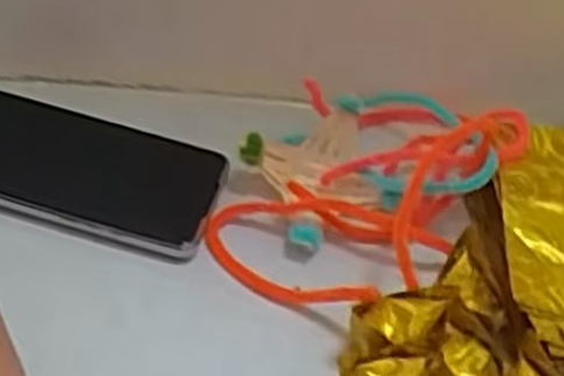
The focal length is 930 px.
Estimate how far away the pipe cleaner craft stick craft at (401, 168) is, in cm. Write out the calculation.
Opposite edges: (204, 242), (525, 118)
Physical size ≈ 19.9 cm
Size in the image = √((525 - 204)² + (242 - 118)²) = 344 px
Distance from the camera = focal length · physical size / size in the image = 930 · 19.9 / 344 = 53.8 cm
